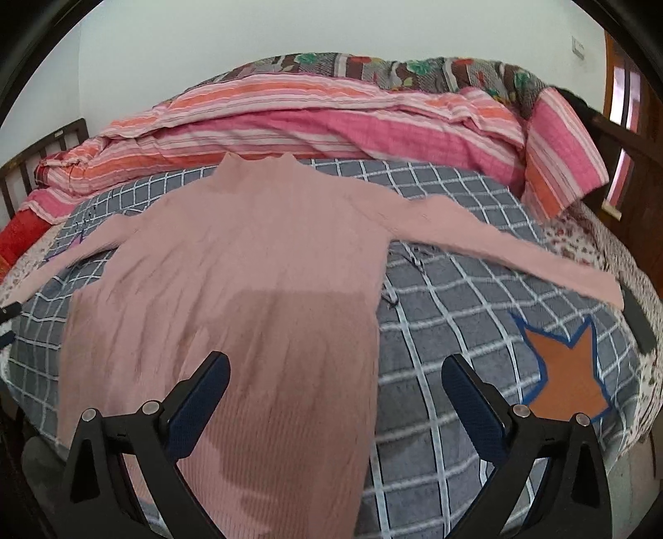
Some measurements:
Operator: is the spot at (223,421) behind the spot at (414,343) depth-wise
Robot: No.
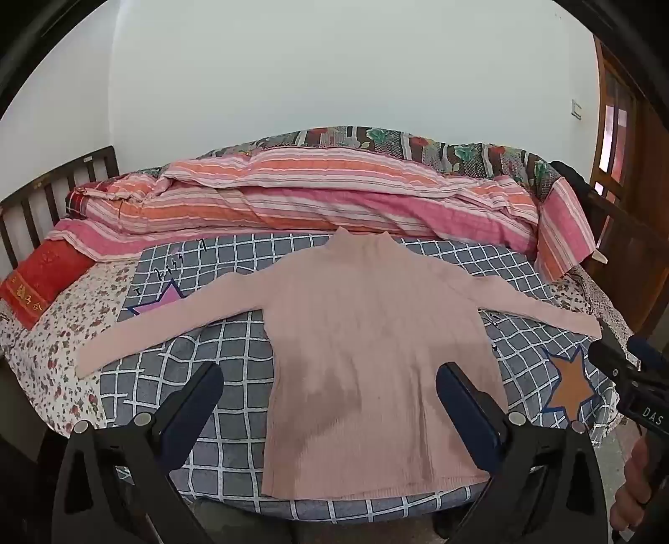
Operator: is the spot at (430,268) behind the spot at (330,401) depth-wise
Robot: Yes.
